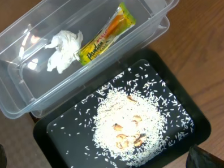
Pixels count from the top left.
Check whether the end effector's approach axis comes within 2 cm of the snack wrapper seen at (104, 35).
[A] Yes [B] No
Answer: B
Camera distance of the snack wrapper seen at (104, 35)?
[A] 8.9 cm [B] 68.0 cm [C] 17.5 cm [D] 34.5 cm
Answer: D
